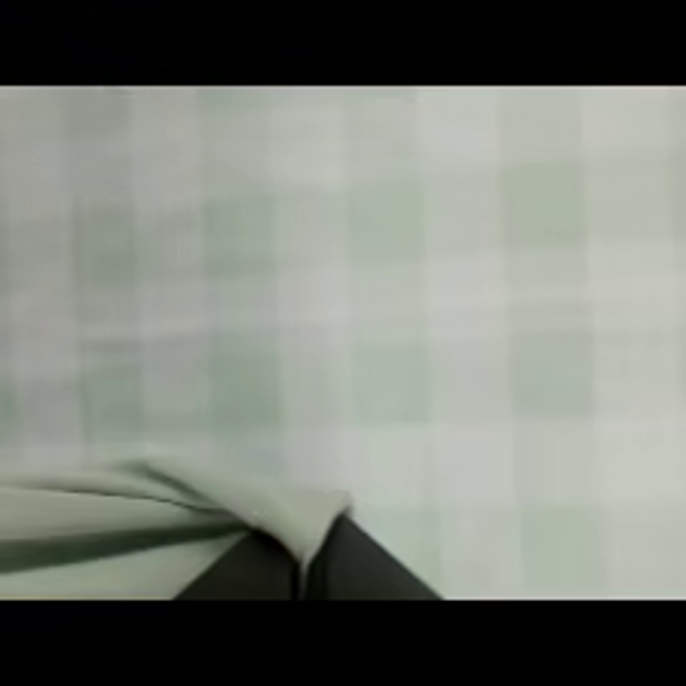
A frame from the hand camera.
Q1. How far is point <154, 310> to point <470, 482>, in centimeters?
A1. 19.8

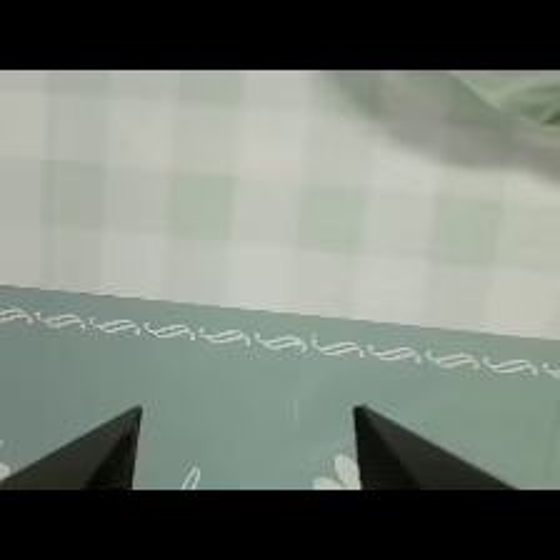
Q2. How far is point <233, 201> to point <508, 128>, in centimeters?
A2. 17.1

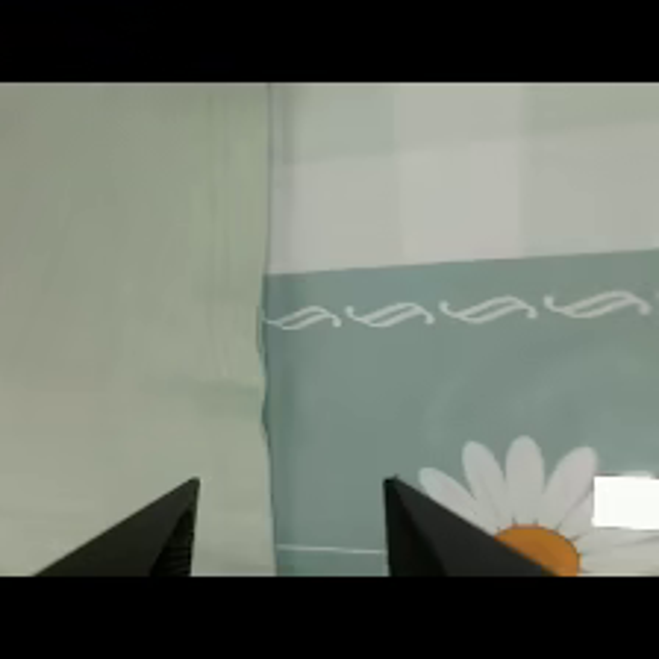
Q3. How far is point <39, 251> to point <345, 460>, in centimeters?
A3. 16.7

